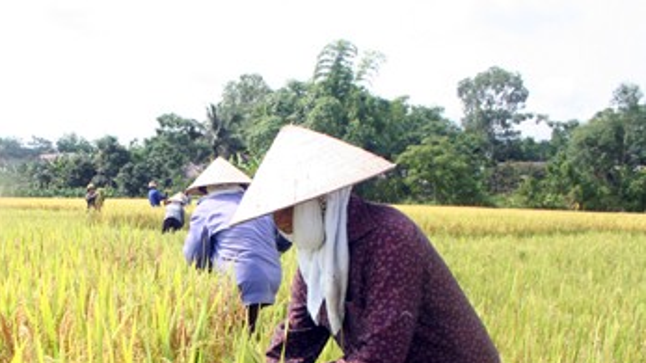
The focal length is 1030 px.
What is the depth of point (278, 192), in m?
2.519
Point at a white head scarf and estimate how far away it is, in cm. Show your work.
Position in the image: (324, 254)
Opposite edges: (321, 198), (334, 334)
Span in the image = sqrt((334 - 321)^2 + (334 - 198)^2) = 137 px
True span ≈ 33.8 cm
Distance = focal length * true span / span in the image = 1030 * 33.8 / 137 = 254.1 cm
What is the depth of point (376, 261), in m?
2.492
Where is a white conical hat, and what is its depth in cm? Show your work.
Position in the image: (306, 172)
Opposite edges: (239, 203), (376, 155)
Span in the image = sqrt((376 - 239)^2 + (203 - 155)^2) = 145 px
True span ≈ 36.1 cm
Distance = focal length * true span / span in the image = 1030 * 36.1 / 145 = 256.4 cm
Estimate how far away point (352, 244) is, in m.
2.548
